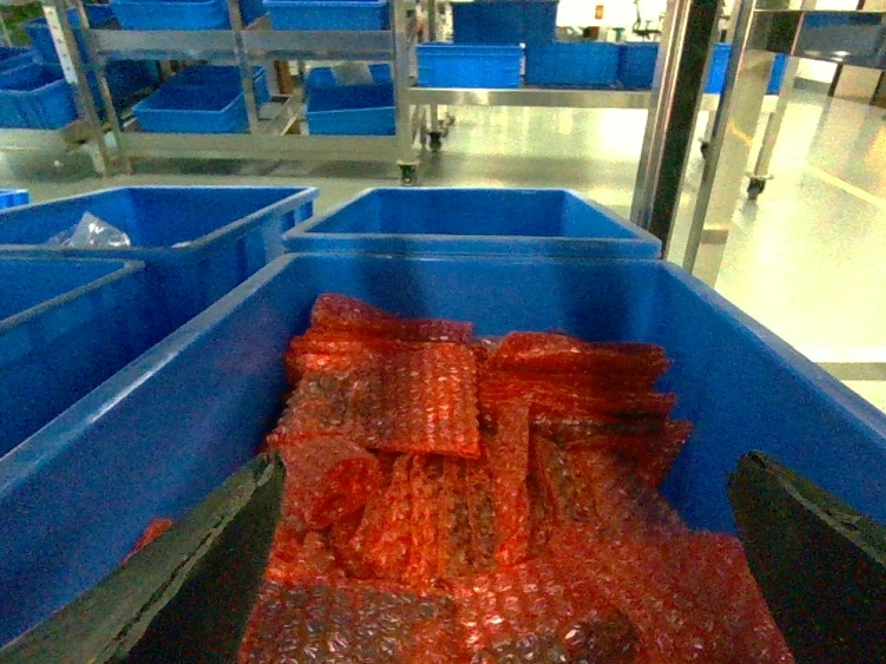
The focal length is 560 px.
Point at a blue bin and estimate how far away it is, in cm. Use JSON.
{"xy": [417, 222], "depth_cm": 93.8}
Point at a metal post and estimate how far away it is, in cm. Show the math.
Location: (674, 111)
Endpoints: (650, 113), (693, 122)
Apparent size = √((693 − 650)² + (122 − 113)²) = 44 px
True size ≈ 5.5 cm
Distance from the camera = focal length × true size ÷ apparent size = 560 × 5.5 ÷ 44 = 70.0 cm
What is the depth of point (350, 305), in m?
0.470
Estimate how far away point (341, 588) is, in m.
0.235
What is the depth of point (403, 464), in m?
0.335
